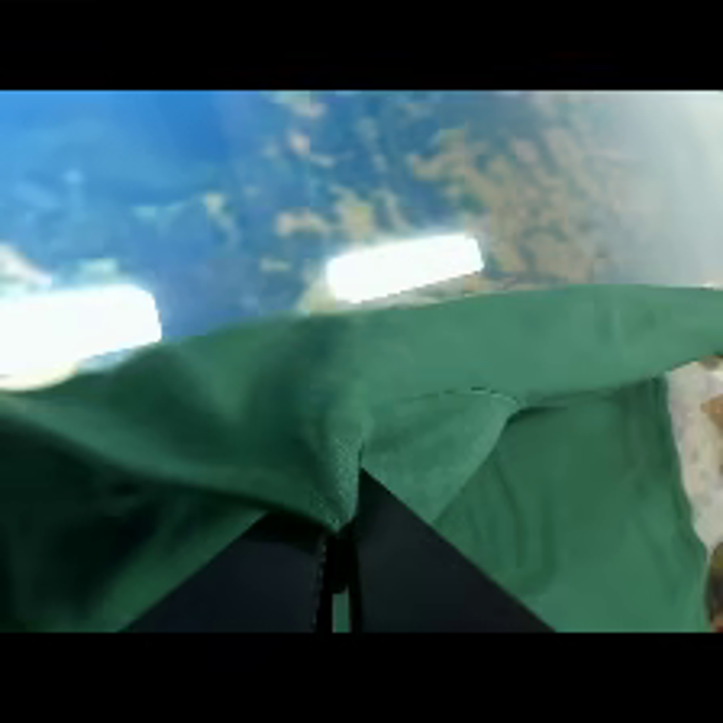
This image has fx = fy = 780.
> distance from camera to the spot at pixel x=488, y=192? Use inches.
23.8 in
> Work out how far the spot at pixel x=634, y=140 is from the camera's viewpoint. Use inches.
32.5 in
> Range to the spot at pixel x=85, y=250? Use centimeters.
35.4 cm
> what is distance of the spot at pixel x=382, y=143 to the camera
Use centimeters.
52.1 cm
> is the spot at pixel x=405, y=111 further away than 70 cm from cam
no
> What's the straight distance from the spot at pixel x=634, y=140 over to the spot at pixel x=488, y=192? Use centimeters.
31.6 cm
